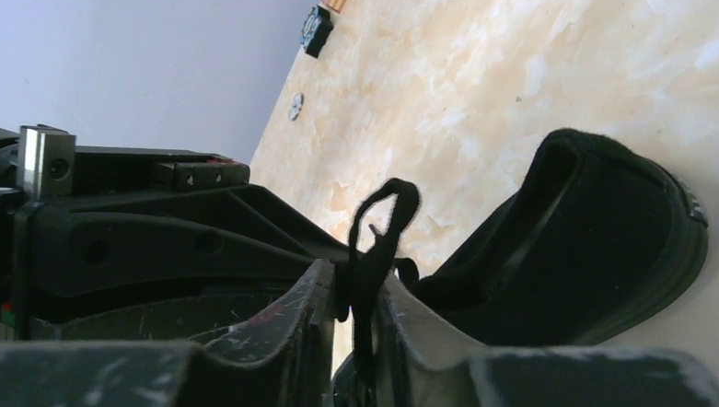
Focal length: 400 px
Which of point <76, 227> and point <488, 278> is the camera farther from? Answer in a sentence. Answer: Between point <76, 227> and point <488, 278>, the one lying at greater depth is point <488, 278>.
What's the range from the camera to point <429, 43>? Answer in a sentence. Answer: The image puts point <429, 43> at a depth of 327 mm.
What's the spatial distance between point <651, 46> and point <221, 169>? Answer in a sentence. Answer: The distance of point <651, 46> from point <221, 169> is about 198 mm.
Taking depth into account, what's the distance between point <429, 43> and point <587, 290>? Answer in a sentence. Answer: Point <429, 43> and point <587, 290> sit about 248 mm from each other.
